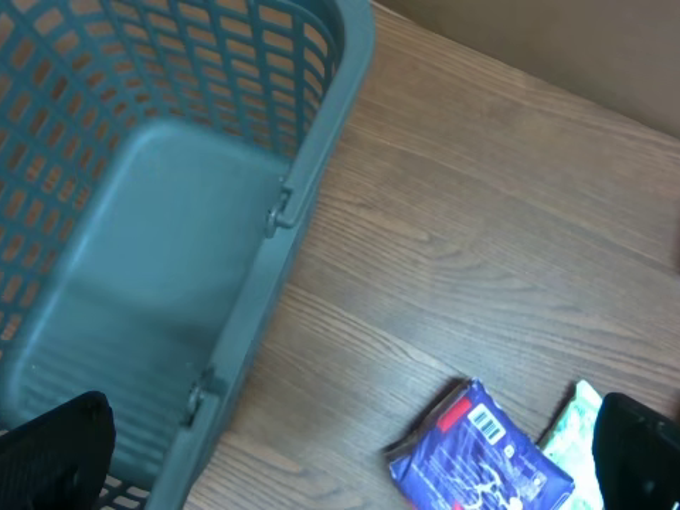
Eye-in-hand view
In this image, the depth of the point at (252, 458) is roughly 47.4 cm.
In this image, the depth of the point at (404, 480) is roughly 41.8 cm.
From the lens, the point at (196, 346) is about 47.7 cm away.
